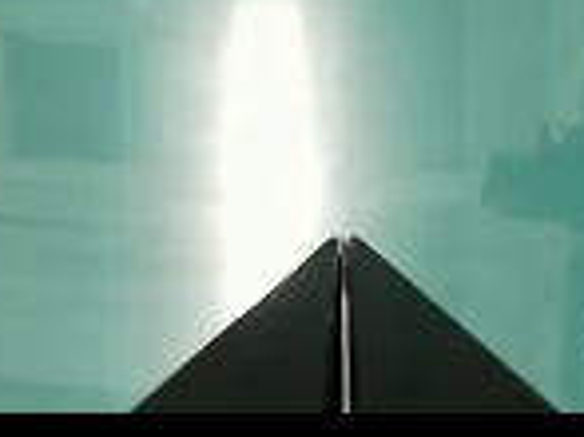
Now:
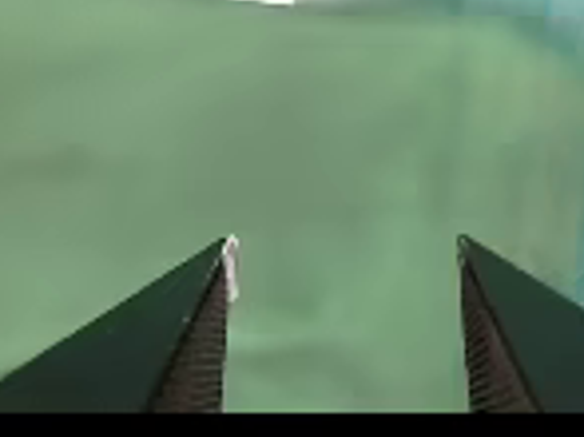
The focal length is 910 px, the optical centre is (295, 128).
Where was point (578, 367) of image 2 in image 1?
on the gripper
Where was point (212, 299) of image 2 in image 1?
on the gripper
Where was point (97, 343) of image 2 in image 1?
on the gripper
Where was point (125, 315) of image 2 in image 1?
on the gripper
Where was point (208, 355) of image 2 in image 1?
on the gripper
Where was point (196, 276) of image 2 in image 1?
on the gripper
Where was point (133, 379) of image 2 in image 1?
on the gripper
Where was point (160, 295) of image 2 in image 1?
on the gripper
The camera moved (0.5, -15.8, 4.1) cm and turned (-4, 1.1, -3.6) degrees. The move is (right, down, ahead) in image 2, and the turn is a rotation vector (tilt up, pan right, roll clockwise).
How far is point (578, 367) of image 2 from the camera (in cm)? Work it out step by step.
Match in image 1: it moves with the camera, so can't triangulate
Estimated depth ≈ 11.3 cm
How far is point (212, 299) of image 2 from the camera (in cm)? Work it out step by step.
Match in image 1: it moves with the camera, so can't triangulate
Estimated depth ≈ 14.7 cm
